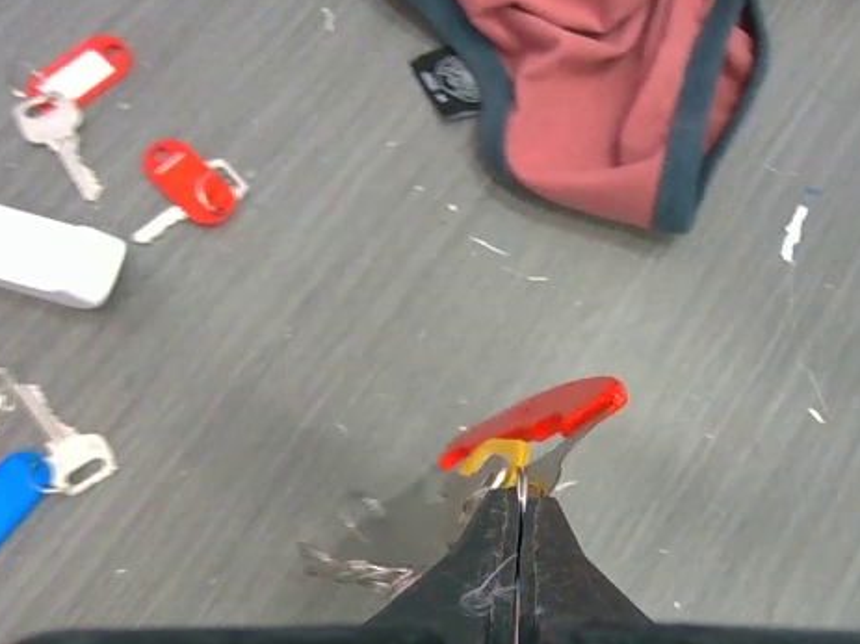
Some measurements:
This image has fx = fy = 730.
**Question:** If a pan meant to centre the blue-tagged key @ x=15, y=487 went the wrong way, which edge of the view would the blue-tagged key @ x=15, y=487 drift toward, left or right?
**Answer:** left

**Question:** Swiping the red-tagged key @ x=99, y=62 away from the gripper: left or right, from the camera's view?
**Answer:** left

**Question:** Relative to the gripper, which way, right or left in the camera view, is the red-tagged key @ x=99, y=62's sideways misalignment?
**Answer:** left

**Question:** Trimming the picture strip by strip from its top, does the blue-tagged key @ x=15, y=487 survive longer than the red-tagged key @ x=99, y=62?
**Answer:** yes

